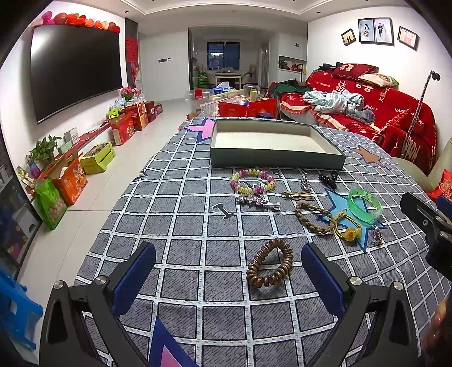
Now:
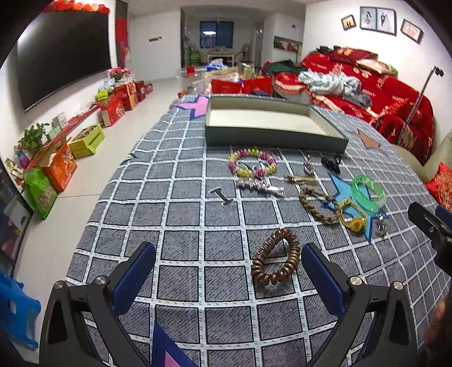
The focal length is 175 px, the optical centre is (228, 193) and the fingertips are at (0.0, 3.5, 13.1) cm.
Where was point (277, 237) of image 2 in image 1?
[271, 245]
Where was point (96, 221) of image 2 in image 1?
[109, 229]
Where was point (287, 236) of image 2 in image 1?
[280, 245]
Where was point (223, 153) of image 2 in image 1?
[226, 173]
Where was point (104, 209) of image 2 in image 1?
[116, 219]
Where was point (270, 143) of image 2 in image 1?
[270, 163]
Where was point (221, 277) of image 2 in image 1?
[219, 280]
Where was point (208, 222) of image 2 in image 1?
[210, 233]
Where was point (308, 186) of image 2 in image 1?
[304, 201]
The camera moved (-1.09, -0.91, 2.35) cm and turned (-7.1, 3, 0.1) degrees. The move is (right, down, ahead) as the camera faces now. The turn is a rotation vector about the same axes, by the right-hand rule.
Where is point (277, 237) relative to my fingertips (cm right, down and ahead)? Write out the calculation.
Same point in image 1: (271, 245)
Lens distortion: small
Without the rotation = (271, 245) rotated by (7.1, -3, -0.1) degrees = (260, 222)
Parallax in x = 260 - 277 = -17 px
Pixels from centre = 260 - 228 = 32 px
Depth = (focal length * move right - pixels from centre * move ahead) / parallax = (175 * (-1.09) - 32 * 2.35) / (-17) = (-190.75 - 75.2) / (-17) = -265.95 / (-17) = 15.6 cm
Right of the camera: about 4.6 cm
Down from the camera: about 4.1 cm
From the fingertips = (right, down, depth) - fingertips = (4.6, 4.1, 15.6) - (0.0, 3.5, 13.1) = (4.6, 0.6, 2.5) cm
Between the fingers? no
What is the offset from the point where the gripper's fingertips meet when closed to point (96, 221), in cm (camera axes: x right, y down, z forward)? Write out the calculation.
Same point in image 1: (109, 229)
Lens distortion: too large to triangulate
Depth: about 17.2 cm
Right of the camera: about -16.6 cm
Down from the camera: about 3.6 cm
From the fingertips = (right, down, depth) - fingertips = (-16.6, 3.6, 17.2) - (0.0, 3.5, 13.1) = (-16.6, 0.1, 4.1) cm
Between the fingers? no
